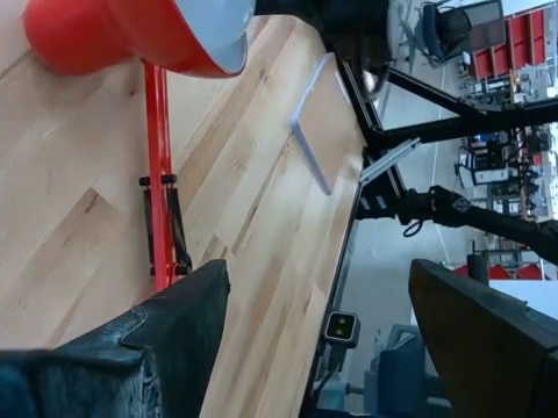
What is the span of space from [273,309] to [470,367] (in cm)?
42.8

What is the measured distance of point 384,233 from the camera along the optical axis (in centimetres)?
295.2

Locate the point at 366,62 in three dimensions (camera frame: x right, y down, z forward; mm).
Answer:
(51, -85, 216)

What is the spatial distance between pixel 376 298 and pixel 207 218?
8.132 feet

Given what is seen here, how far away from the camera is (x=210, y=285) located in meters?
0.088

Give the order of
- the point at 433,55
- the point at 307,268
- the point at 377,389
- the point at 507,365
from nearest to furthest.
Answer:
the point at 507,365 → the point at 307,268 → the point at 377,389 → the point at 433,55

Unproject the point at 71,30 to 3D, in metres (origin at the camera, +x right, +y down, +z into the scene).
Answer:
(-0.138, -0.119, 0.254)

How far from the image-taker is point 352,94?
0.761 meters

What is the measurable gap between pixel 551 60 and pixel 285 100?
16.310 ft

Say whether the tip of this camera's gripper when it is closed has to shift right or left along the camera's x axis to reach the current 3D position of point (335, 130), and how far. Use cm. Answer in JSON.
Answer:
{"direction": "right", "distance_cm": 9.1}

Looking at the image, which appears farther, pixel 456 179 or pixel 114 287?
pixel 456 179

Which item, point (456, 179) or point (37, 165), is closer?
point (37, 165)

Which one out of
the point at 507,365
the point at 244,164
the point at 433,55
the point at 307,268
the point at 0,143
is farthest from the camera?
the point at 433,55

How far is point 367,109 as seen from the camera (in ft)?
2.677

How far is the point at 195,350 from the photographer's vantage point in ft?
0.262

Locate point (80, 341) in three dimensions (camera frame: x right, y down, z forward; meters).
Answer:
(-0.032, 0.022, 0.062)

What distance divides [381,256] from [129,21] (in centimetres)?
284.7

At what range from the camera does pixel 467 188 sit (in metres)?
4.598

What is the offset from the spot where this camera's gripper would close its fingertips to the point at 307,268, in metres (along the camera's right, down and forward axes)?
(0.031, 0.071, 0.464)

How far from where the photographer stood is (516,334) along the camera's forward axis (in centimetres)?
6.3

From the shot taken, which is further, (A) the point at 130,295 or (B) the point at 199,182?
(B) the point at 199,182

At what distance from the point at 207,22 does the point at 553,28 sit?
5.373 metres

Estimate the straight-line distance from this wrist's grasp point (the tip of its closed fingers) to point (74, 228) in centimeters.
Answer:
24.5

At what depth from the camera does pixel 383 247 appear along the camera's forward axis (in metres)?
2.899

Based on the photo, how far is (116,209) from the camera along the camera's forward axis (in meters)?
0.317

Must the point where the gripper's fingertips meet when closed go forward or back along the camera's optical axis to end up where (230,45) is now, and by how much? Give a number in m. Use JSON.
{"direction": "forward", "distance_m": 0.129}

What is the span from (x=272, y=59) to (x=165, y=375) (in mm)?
532
